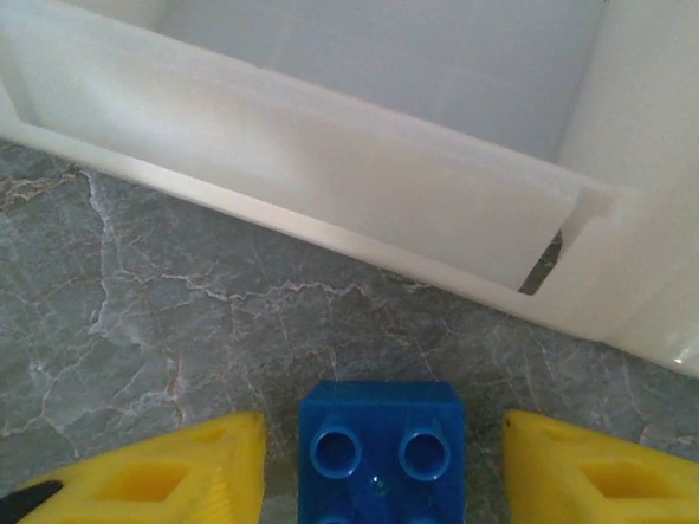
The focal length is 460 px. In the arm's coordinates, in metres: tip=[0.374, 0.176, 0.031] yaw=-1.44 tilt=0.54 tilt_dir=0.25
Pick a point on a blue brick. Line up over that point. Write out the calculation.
Blue brick: at (379, 465)
Where the gripper would land: (385, 433)
Gap right in the picture ≈ -0.001 m
Gap up in the picture ≈ -0.004 m
Picture right, in the arm's axes = (cos(yaw), sin(yaw)) = (cos(-1.44), sin(-1.44)) = (0.130, -0.991)
Picture up, in the arm's axes = (-sin(yaw), cos(yaw)) = (0.991, 0.130)
Move = gap right × picture right + gap up × picture up = -0.001 × (0.130, -0.991) + (-0.004) × (0.991, 0.130) = (-0.004, 0.000) m
Goal = tip + move = (0.374, 0.176) + (-0.004, 0.000) = (0.370, 0.176) m
Length of the move = √((-0.004)² + 0.000²) = 0.004 m
Lined up before moving (within 0.02 m)? 0.004 < 0.02, so yes
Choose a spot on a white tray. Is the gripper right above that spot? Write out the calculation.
White tray: at (355, 157)
Where the gripper would land: (385, 433)
Gap right in the picture ≈ -0.003 m
Gap up in the picture ≈ 0.048 m
Picture right, in the arm's axes = (cos(yaw), sin(yaw)) = (cos(-1.44), sin(-1.44)) = (0.130, -0.991)
Picture up, in the arm's axes = (-sin(yaw), cos(yaw)) = (0.991, 0.130)
Move = gap right × picture right + gap up × picture up = -0.003 × (0.130, -0.991) + 0.048 × (0.991, 0.130) = (0.047, 0.009) m
Goal = tip + move = (0.374, 0.176) + (0.047, 0.009) = (0.421, 0.185) m
Length of the move = √(0.047² + 0.009²) = 0.048 m
Lined up (within 0.02 m)? 0.048 ≥ 0.02, so no
